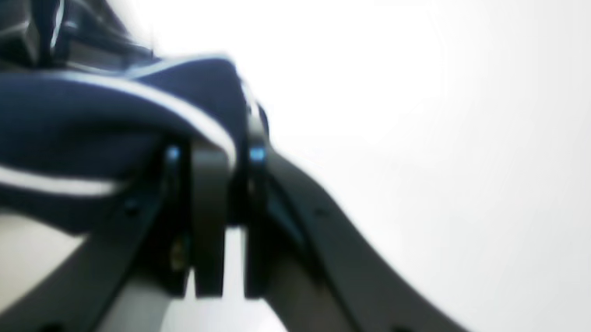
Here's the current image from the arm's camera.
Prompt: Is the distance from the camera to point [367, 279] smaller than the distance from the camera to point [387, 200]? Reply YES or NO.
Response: YES

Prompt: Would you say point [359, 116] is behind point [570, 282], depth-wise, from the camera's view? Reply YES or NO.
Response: NO

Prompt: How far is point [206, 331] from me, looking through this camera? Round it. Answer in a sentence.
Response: That's 35 cm.

